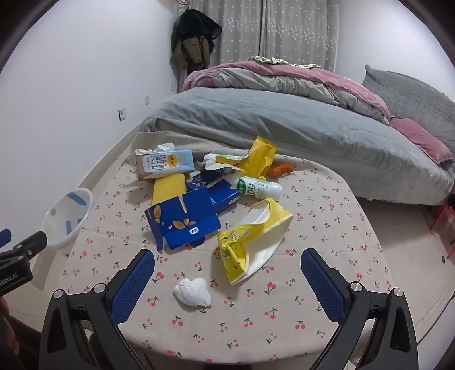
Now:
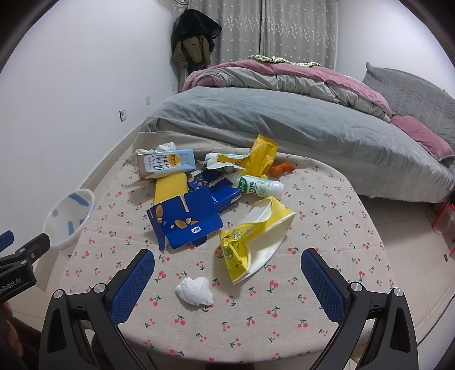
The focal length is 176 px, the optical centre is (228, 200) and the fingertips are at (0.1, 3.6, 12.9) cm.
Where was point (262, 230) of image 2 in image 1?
[261, 232]
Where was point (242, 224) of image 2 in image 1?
[240, 225]
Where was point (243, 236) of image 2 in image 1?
[241, 237]
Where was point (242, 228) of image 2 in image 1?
[240, 229]
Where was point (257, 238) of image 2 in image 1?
[255, 240]
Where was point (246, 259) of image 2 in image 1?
[244, 260]
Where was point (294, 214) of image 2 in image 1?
[292, 215]
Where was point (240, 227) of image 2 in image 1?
[238, 229]
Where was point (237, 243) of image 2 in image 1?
[235, 244]
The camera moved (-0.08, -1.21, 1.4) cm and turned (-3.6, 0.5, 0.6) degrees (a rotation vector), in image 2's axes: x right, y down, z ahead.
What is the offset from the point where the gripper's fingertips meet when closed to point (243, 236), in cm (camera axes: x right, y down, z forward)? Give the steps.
Same point in image 1: (241, 237)
Lens distortion: too large to triangulate
Depth ≈ 19.3 cm
Right of the camera = (x − centre x) × depth ÷ focal length = (243 − 228) × 19.3 ÷ 176 = 1.6 cm
Down from the camera = (y − centre y) × depth ÷ focal length = (236 − 200) × 19.3 ÷ 176 = 3.9 cm
Offset = (right, down, depth) − fingertips = (1.6, 3.9, 19.3) − (0.1, 3.6, 12.9) = (1.5, 0.3, 6.4) cm
If I closed now, would that point be between the fingertips? no
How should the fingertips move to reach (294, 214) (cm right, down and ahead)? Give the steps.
Same point in image 1: (292, 215)
Lens distortion: too large to triangulate
Depth ≈ 24.2 cm
Right of the camera ≈ 9.5 cm
Down from the camera ≈ 2.0 cm
Offset = (right, down, depth) − fingertips = (9.5, 2.0, 24.2) − (0.1, 3.6, 12.9) = (9.4, -1.6, 11.3) cm
If I closed now, would that point be between the fingertips? no
